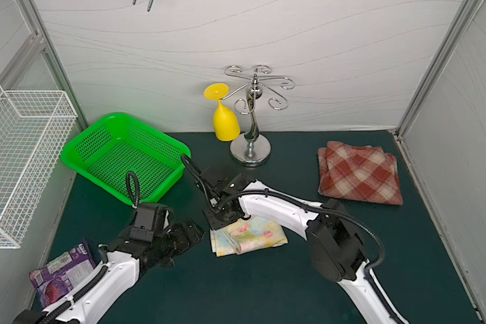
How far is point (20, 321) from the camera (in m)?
0.424
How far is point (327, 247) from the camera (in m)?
0.570
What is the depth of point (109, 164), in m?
1.137
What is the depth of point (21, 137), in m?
0.784
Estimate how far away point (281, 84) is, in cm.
97.5
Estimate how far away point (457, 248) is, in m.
0.995
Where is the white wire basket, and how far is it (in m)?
(12, 144), 0.769 m
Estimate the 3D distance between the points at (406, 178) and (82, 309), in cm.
104.4
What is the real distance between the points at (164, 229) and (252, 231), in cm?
29.3
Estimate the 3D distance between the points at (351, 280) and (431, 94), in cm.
82.5
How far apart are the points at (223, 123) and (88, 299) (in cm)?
66.2
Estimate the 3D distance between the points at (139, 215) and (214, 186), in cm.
18.8
